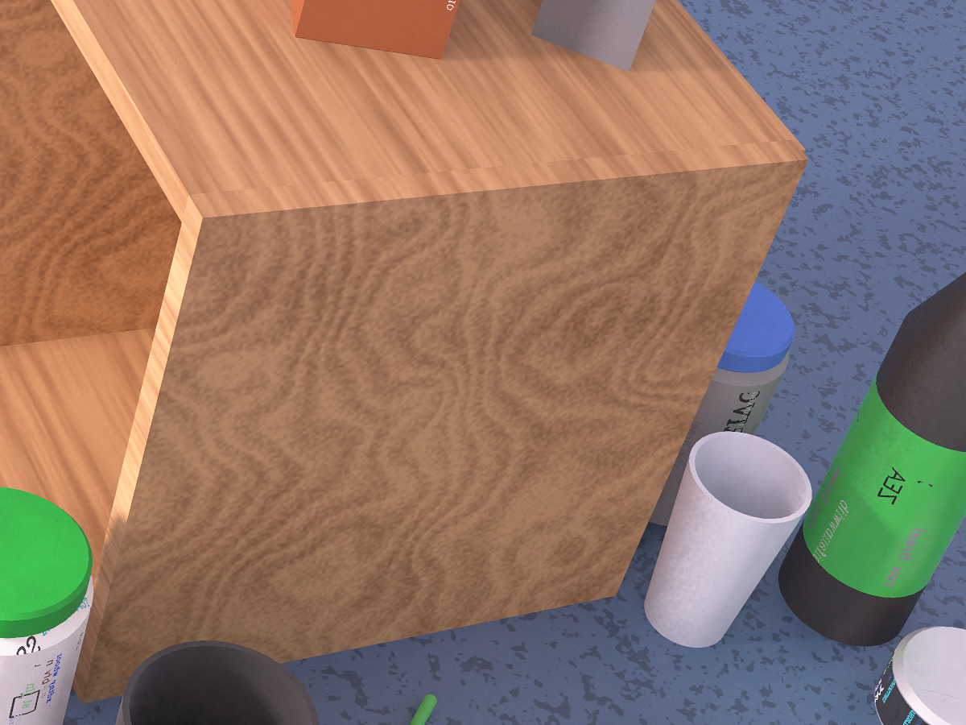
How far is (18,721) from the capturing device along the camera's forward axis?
1043mm

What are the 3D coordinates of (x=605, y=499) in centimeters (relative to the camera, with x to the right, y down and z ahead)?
(6.3, 7.0, 124.5)

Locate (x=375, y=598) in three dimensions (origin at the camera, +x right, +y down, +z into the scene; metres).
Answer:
(-0.054, 0.118, 1.212)

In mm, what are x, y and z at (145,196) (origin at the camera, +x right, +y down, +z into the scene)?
(-179, -88, 1282)

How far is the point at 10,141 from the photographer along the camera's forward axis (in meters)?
1.213

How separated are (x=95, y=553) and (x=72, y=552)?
0.179 meters

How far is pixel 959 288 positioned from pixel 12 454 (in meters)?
0.491

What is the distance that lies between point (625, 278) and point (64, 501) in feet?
1.047

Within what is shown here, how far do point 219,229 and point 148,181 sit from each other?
0.305 m

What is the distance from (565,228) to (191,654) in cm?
25.0

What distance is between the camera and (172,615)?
1144 millimetres

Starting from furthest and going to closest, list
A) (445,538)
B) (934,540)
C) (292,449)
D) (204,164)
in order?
(934,540), (445,538), (292,449), (204,164)

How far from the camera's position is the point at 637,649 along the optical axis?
128.8 cm

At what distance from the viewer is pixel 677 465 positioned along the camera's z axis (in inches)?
52.39

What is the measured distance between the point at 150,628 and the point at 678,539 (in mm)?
288

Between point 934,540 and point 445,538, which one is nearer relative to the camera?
point 445,538

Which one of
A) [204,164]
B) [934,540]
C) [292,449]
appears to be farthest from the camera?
[934,540]

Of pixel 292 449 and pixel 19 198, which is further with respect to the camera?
pixel 19 198

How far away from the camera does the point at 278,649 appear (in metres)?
1.203

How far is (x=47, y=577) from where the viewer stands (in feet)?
3.349

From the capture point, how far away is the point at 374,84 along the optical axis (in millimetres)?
1078

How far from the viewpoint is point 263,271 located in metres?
1.010

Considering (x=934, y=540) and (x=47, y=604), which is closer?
(x=47, y=604)
